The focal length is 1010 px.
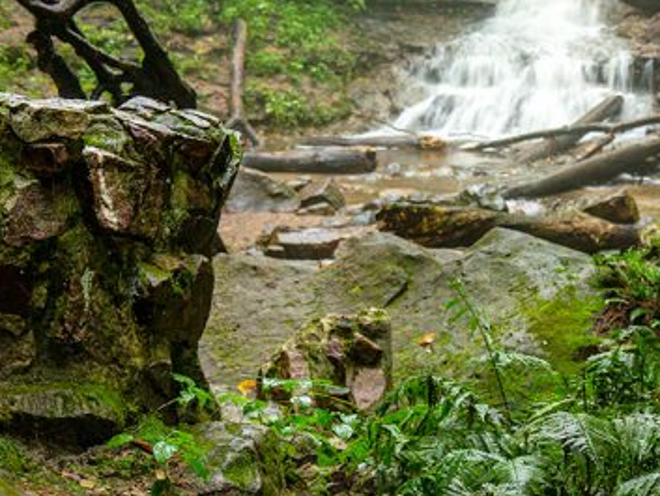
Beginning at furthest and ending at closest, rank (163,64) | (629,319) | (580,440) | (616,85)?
(616,85), (163,64), (629,319), (580,440)

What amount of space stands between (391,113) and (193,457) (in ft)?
46.4

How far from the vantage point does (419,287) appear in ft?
23.8

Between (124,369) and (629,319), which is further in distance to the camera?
(629,319)

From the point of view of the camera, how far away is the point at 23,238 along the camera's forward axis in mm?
3915

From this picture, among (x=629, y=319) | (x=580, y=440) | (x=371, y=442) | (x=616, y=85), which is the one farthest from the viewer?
(x=616, y=85)

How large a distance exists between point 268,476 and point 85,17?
1316 centimetres

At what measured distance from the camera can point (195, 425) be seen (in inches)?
177

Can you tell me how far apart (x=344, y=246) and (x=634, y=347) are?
4.53 metres

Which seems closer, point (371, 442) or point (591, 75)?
point (371, 442)

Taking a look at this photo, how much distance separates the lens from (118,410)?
163 inches

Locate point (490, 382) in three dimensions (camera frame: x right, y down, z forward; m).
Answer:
(0.74, 0.64, 5.09)

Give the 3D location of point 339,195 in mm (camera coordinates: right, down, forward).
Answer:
(77, -626, 12212)

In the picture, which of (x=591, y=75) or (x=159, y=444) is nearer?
(x=159, y=444)

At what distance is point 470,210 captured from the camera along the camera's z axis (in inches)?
402

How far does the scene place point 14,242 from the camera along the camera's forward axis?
3902 mm

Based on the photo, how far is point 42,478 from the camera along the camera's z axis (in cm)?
378

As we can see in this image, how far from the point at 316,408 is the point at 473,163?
1043 centimetres

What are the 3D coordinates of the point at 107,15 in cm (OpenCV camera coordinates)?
(-363, -379, 1609)

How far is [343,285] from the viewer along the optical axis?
743 centimetres

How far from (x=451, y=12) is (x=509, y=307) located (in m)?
14.6

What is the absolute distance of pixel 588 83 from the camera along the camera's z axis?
681 inches

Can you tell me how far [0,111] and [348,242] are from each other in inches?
192
